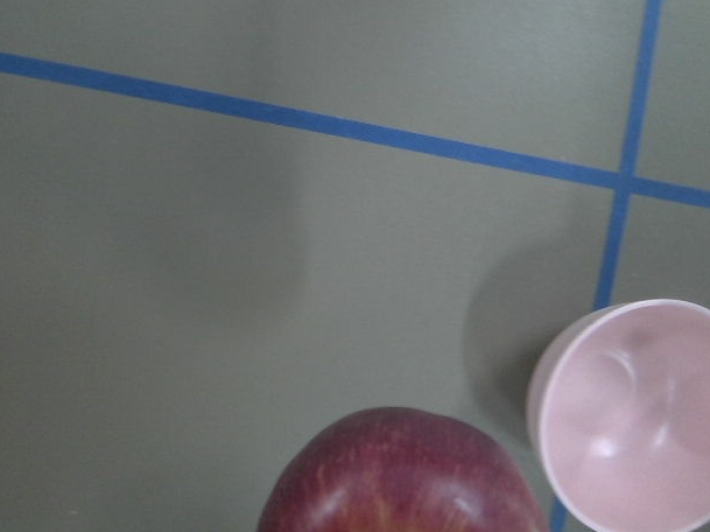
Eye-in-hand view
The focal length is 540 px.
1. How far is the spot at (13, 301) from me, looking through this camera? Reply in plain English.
It's about 11.4 inches away.
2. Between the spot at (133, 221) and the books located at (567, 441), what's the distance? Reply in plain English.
I can't see the books here.
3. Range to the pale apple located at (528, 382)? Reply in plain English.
I can't spot any pale apple.
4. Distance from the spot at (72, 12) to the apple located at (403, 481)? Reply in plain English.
That's roughly 11.5 inches.
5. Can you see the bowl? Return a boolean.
true
